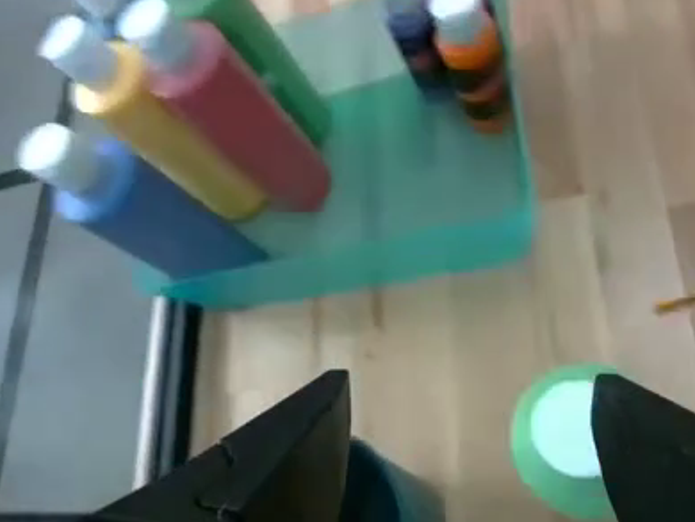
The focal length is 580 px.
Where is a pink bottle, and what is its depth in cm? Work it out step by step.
Location: (205, 81)
Endpoints: (199, 131), (256, 74)
Apparent span = √((256 − 199)² + (131 − 74)²) = 81 px
Real span ≈ 4.5 cm
Distance = focal length × real span / apparent span = 580 × 4.5 / 81 = 32.2 cm
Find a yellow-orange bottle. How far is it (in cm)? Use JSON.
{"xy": [102, 65], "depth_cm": 30.3}
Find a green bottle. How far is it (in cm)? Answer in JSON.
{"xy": [248, 34], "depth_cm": 34.5}
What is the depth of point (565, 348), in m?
0.334
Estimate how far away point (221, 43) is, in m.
0.300
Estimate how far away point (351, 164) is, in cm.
42.7
